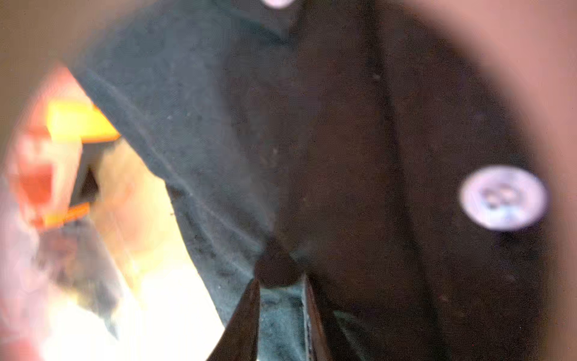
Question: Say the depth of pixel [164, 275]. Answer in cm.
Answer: I'd say 19.4cm.

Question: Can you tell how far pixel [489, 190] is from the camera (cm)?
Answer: 6.1cm, roughly.

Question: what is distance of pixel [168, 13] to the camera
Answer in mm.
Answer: Estimated at 85mm.

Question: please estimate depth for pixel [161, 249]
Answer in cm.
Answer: Maybe 18.4cm.

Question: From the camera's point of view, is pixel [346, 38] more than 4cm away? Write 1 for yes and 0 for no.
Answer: 1

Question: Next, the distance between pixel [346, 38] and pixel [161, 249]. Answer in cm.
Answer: My estimate is 20.5cm.

